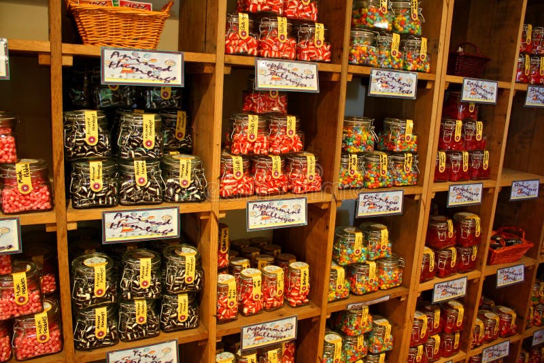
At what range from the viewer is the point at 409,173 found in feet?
7.20

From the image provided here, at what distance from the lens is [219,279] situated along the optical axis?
6.06 feet

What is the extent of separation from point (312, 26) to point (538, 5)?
71.7 inches

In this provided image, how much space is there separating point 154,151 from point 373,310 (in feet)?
5.37

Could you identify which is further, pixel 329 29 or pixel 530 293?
pixel 530 293

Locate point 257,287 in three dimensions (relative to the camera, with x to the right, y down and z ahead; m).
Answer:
(-0.06, 0.45, 1.90)

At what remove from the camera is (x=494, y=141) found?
247 centimetres

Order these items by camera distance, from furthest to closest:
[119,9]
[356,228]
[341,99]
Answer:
[356,228], [341,99], [119,9]

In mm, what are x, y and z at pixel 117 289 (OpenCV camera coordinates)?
(-575, 401, 1656)

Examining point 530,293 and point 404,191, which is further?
point 530,293

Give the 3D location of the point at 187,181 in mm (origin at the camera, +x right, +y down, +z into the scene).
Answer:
(-318, 1, 1674)

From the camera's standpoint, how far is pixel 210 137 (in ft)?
5.54

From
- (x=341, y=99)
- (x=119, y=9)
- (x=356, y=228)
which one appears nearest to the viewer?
(x=119, y=9)

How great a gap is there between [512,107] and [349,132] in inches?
60.6

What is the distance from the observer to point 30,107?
5.83 feet

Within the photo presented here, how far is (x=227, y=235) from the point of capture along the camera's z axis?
6.19 feet

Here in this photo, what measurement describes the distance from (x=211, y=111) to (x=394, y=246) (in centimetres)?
132

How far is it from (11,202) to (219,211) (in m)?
0.70

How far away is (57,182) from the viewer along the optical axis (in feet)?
4.73

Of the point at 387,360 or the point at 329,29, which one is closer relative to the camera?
the point at 329,29

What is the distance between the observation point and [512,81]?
2.39m

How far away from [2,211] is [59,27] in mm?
611

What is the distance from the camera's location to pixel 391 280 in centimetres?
228
